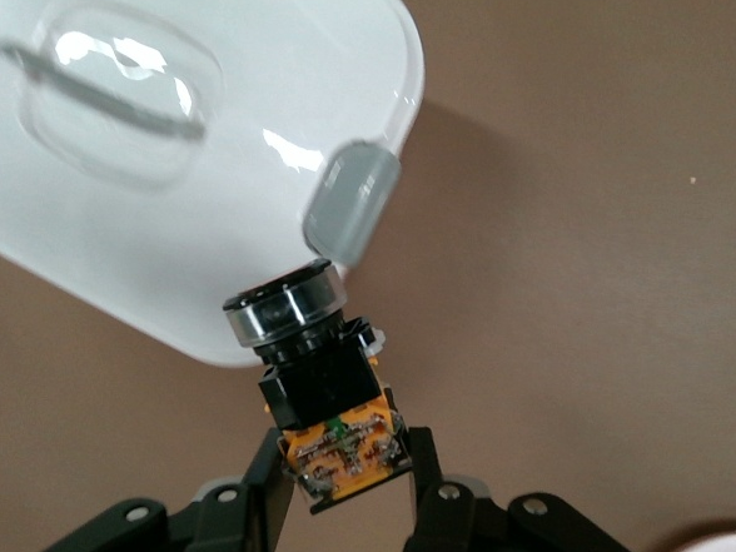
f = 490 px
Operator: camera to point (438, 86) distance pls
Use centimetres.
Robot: 40.3 cm
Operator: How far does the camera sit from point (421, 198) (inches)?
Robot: 15.9 in
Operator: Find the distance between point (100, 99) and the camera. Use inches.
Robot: 11.3 in
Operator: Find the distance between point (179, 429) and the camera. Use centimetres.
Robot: 44.1 cm
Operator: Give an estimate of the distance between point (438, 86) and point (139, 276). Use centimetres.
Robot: 27.6 cm
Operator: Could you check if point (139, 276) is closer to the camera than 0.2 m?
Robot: no
